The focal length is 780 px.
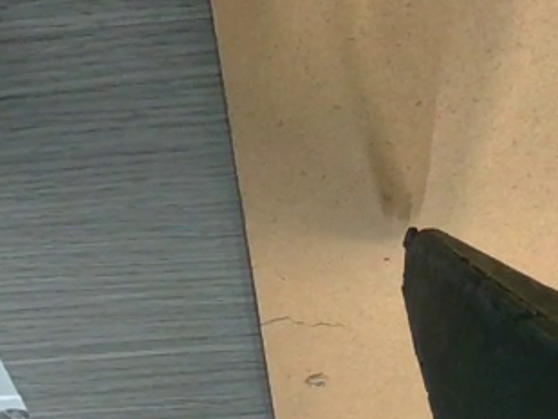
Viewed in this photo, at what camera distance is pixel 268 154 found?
148mm

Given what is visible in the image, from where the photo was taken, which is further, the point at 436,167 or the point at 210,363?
the point at 210,363

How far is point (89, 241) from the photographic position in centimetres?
16.5

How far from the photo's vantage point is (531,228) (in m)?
0.165

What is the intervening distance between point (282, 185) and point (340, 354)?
59 mm

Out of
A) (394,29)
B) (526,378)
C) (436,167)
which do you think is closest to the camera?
(526,378)

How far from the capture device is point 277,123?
0.469 ft

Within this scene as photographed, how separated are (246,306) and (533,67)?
0.083m

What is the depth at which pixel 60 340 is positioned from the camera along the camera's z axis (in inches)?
7.49

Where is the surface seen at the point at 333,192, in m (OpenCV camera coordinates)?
(0.010, -0.004, 0.156)

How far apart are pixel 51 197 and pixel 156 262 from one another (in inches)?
1.11

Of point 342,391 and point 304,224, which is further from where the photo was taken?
point 342,391

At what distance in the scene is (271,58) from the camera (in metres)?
0.132

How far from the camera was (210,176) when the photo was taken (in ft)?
0.502

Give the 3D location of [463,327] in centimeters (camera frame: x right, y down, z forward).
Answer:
(2.7, 1.8, 12.4)

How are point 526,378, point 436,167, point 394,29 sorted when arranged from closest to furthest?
point 526,378 → point 394,29 → point 436,167

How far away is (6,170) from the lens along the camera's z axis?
15.0cm

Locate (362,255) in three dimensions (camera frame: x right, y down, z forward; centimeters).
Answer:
(1.7, 0.9, 17.0)

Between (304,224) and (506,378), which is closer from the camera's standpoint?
(506,378)

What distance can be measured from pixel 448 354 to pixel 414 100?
0.044 meters

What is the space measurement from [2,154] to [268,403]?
0.103 metres

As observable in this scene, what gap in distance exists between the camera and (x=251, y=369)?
201mm
